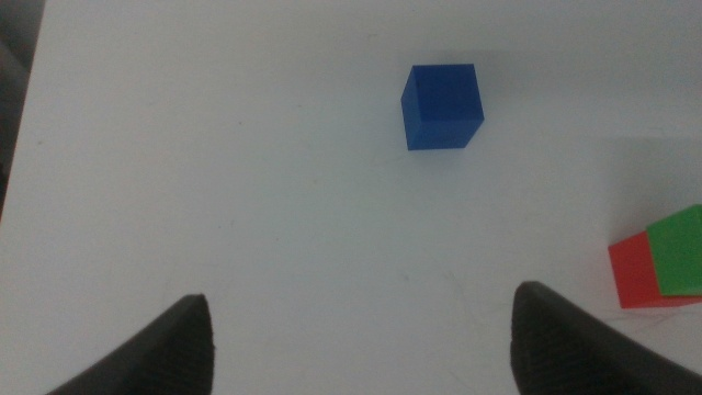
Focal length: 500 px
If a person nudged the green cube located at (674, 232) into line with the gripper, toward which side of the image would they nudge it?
Left.
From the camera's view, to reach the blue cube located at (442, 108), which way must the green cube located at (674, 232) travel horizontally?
Left.
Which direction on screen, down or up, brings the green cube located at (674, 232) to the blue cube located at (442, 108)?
Up.
